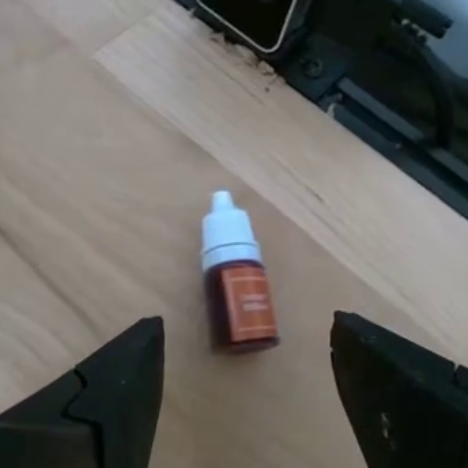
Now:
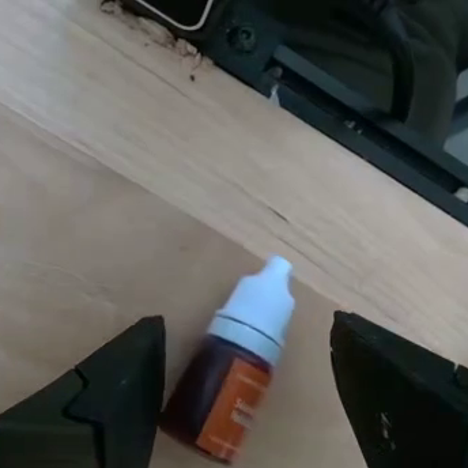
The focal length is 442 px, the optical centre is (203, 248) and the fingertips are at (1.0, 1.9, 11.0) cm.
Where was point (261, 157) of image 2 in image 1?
[311, 152]
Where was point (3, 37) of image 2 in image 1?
[139, 47]
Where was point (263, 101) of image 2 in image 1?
[321, 114]
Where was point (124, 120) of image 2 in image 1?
[209, 109]
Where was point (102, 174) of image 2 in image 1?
[184, 142]
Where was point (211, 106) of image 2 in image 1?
[278, 111]
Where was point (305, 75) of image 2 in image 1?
[363, 103]
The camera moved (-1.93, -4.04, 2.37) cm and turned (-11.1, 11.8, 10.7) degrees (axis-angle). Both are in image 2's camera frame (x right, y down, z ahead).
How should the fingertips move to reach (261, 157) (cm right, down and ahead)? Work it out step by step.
Match in image 1: (311, 152)
Lens distortion: small
Without the rotation = (311, 152) rotated by (11.1, -11.8, -10.7) degrees = (194, 50)
Parallax in y = 50 - 157 = -107 px
Pixels from centre = 50 - 248 = -198 px
Depth = (focal length * move down - pixels from centre * move ahead) / parallax = (442 * (-4.04) - (-198) * 2.37) / (-107) = (-1785.68 - (-469.26)) / (-107) = -1316.42 / (-107) = 12.3 cm
Right of the camera = (x - centre x) * depth / focal length = (261 - 203) * 12.3 / 442 = 1.6 cm
Down from the camera = (y - centre y) * depth / focal length = (157 - 248) * 12.3 / 442 = -2.5 cm
Offset = (right, down, depth) - fingertips = (1.6, -2.5, 12.3) - (1.0, 1.9, 11.0) = (0.6, -4.4, 1.3) cm
Would closing now pinch that exact spot? no
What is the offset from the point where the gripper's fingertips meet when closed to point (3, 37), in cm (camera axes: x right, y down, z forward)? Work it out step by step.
Match in image 1: (139, 47)
Lens distortion: small
Without the rotation = (139, 47) rotated by (11.1, -11.8, -10.7) degrees = (-25, -58)
Parallax in y = -58 - 37 = -95 px
Pixels from centre = -58 - 248 = -306 px
Depth = (focal length * move down - pixels from centre * move ahead) / parallax = (442 * (-4.04) - (-306) * 2.37) / (-95) = (-1785.68 - (-725.22)) / (-95) = -1060.46 / (-95) = 11.2 cm
Right of the camera = (x - centre x) * depth / focal length = (3 - 203) * 11.2 / 442 = -5.1 cm
Down from the camera = (y - centre y) * depth / focal length = (37 - 248) * 11.2 / 442 = -5.3 cm
Offset = (right, down, depth) - fingertips = (-5.1, -5.3, 11.2) - (1.0, 1.9, 11.0) = (-6.1, -7.2, 0.2) cm
Would closing now pinch that exact spot? no
